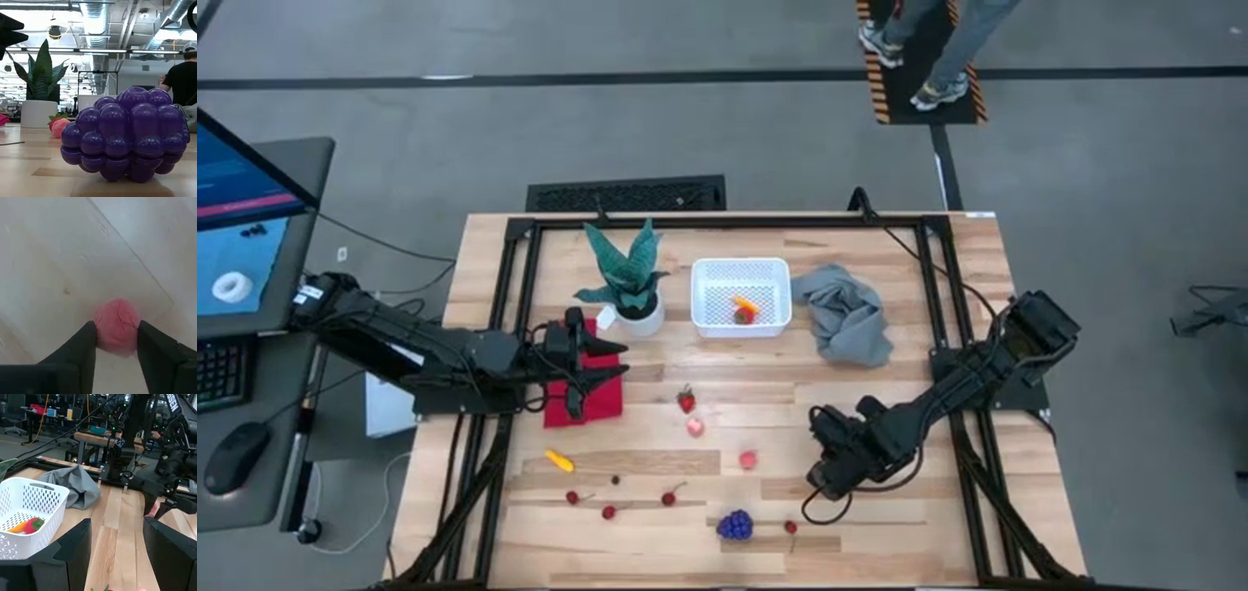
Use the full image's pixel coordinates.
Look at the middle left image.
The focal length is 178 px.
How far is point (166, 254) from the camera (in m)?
0.114
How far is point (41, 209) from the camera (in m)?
0.112
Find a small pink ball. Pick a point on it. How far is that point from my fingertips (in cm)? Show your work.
Where the fingertips would meet: at (115, 326), depth ≈ 10.9 cm
Small pink ball: at (115, 320), depth ≈ 10.0 cm
Forward = object depth − fingertip depth = 10.0 − 10.9 = -0.9 cm
Right of the fingertips ≈ -0.1 cm
Down from the fingertips ≈ -0.5 cm
Total distance = √(forward² + right² + down²) = √((-0.9)² + (-0.1)² + (-0.5)²) = 1.0 cm
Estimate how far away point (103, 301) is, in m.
0.117
